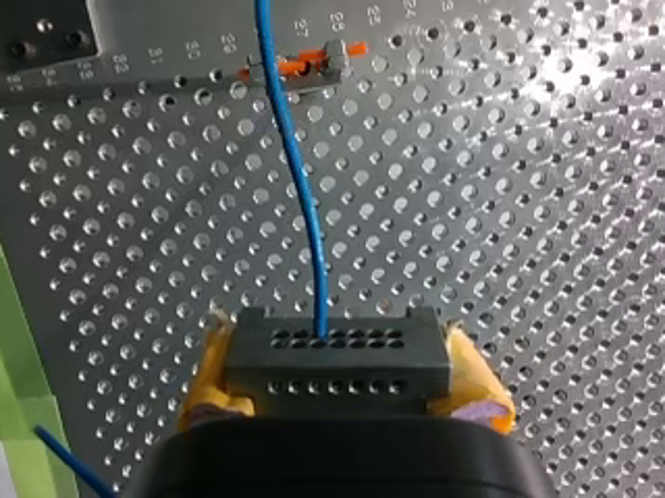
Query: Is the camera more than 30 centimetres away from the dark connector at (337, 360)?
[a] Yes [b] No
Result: [b] No
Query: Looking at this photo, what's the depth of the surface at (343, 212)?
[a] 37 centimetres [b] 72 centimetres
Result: [a] 37 centimetres
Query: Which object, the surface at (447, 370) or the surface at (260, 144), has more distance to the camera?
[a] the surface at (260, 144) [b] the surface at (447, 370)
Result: [a] the surface at (260, 144)
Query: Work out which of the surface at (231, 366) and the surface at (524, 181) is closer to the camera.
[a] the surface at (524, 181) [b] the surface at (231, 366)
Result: [b] the surface at (231, 366)
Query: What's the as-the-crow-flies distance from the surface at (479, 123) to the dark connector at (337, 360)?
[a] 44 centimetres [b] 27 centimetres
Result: [b] 27 centimetres
